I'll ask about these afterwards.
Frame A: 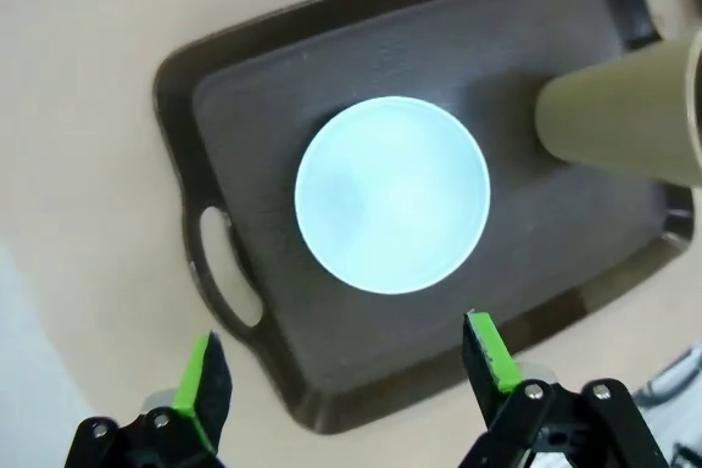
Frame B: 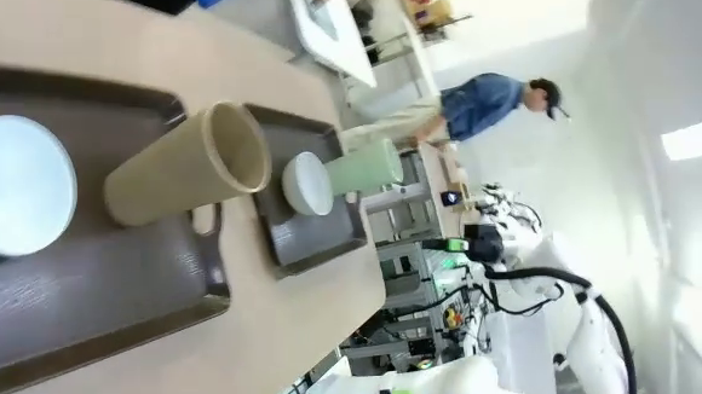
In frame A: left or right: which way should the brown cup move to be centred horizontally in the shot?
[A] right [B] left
[B] left
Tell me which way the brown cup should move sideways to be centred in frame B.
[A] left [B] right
[B] right
